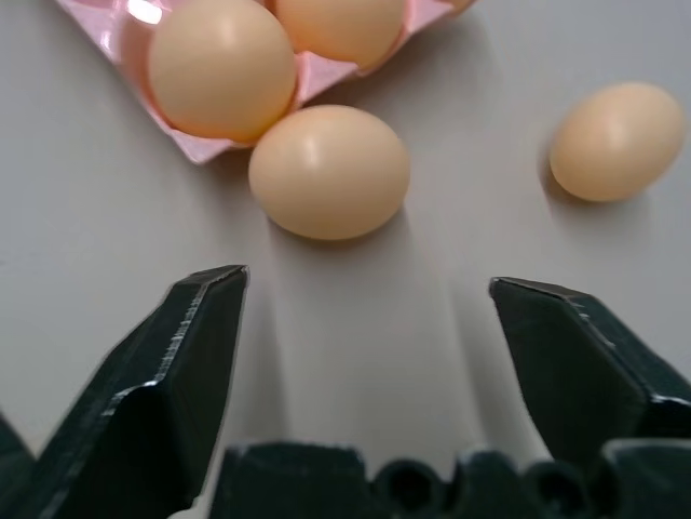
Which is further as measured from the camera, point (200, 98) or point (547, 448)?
point (200, 98)

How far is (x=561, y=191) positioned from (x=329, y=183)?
0.101m

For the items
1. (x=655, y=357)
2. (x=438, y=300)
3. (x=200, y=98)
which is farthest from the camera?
(x=438, y=300)

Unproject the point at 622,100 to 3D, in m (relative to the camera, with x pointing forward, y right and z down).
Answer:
(0.136, 0.092, -0.051)

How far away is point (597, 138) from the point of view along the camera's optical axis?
13.8 cm

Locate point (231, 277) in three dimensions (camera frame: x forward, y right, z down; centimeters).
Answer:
(8.9, -2.2, 0.4)

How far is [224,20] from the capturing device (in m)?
0.116

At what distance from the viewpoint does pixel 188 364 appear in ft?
0.207

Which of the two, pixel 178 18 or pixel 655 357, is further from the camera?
pixel 178 18

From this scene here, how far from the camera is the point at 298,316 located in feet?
0.442

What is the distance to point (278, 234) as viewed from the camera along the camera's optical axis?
141 millimetres

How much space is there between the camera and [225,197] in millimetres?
143

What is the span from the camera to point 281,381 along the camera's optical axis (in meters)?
0.128

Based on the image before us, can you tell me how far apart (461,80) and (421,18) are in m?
0.032

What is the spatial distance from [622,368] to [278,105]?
4.02 inches

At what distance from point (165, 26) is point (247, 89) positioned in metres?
0.031

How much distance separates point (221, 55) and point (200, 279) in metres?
0.066

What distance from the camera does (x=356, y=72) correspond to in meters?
0.138

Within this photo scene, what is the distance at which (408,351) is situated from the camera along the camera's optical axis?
0.449 ft

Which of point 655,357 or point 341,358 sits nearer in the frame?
point 655,357

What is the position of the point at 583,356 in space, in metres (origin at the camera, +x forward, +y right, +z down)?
(0.068, 0.039, 0.016)

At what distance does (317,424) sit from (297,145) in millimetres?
81

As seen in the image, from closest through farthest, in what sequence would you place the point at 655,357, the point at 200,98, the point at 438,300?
1. the point at 655,357
2. the point at 200,98
3. the point at 438,300
